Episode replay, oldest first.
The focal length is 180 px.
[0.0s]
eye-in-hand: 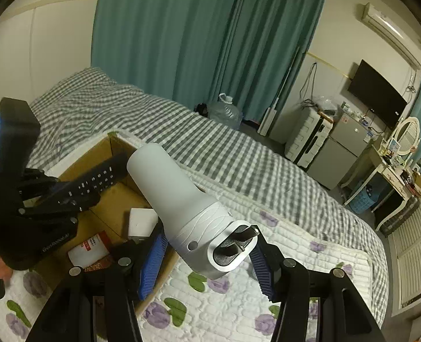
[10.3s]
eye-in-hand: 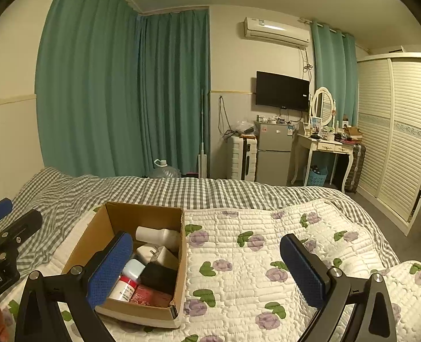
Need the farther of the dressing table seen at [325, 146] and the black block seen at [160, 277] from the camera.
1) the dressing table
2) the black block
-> 1
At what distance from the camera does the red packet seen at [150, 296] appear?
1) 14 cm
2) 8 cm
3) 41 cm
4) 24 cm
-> 4
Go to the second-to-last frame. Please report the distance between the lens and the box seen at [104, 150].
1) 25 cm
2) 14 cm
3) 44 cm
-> 1
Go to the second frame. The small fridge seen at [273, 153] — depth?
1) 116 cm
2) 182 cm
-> 2
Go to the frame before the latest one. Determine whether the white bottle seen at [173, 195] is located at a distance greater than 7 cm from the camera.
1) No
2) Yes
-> 2
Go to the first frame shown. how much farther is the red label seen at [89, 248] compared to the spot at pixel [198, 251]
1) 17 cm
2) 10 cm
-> 2
